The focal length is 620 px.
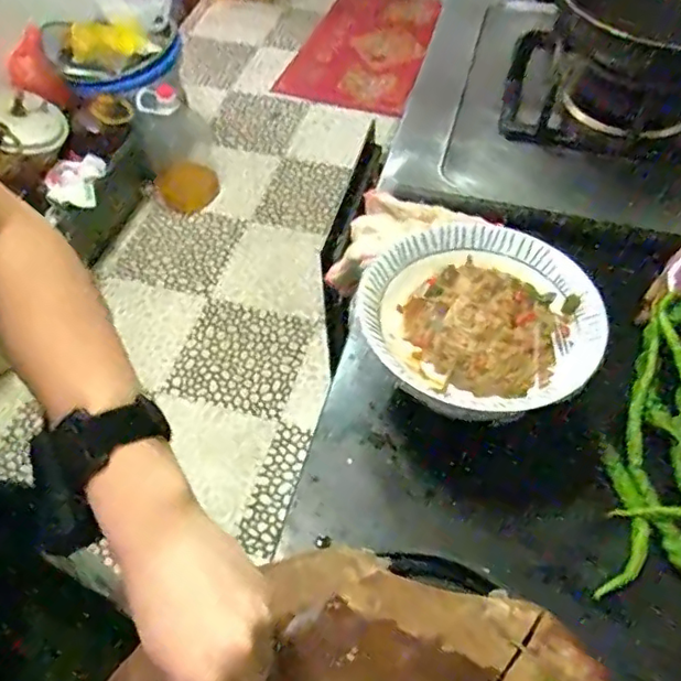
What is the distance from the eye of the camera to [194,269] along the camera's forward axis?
1.682 m

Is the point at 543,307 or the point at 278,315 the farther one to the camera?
the point at 278,315

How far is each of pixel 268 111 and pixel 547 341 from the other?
180.2 centimetres

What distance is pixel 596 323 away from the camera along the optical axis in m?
0.464

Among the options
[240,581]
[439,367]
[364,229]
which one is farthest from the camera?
[364,229]

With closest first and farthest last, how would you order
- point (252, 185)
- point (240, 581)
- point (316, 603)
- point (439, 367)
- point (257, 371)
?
point (240, 581) < point (316, 603) < point (439, 367) < point (257, 371) < point (252, 185)

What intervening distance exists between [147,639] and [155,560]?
0.037m

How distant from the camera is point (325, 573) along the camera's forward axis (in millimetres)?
418

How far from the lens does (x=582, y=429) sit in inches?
20.01

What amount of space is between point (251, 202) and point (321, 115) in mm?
468

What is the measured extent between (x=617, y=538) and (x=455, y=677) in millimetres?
170

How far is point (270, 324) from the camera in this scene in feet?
5.124

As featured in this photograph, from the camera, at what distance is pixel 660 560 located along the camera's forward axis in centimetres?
45.1

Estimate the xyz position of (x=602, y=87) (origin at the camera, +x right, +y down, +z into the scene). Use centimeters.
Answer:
(30.9, -29.8, 73.6)

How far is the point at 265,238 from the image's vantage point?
174.6 centimetres

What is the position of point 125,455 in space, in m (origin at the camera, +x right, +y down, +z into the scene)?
(-0.113, 0.060, 0.326)

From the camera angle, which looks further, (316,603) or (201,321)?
(201,321)

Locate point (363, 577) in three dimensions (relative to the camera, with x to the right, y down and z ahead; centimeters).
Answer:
(1.5, 15.8, 41.6)

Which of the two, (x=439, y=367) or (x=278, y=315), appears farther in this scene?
(x=278, y=315)

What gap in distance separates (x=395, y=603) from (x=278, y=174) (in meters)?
1.644

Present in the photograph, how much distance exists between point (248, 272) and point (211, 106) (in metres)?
0.710

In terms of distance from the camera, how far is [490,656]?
388mm

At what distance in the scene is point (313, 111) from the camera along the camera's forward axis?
204.6cm
